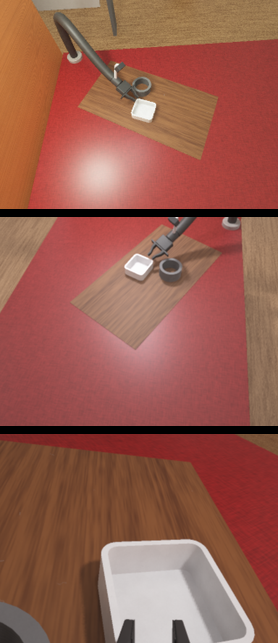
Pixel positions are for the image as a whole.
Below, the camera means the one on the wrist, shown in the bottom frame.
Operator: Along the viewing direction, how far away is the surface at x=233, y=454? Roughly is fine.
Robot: That's 58 centimetres.
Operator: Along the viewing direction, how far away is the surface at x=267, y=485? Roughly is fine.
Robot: That's 48 centimetres.
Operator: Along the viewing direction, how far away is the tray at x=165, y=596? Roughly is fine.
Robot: That's 25 centimetres.
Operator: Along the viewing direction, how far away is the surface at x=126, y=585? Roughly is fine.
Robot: That's 25 centimetres.
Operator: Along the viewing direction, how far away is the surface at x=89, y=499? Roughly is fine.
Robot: That's 35 centimetres.
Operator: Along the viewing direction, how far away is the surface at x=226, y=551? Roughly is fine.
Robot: That's 32 centimetres.
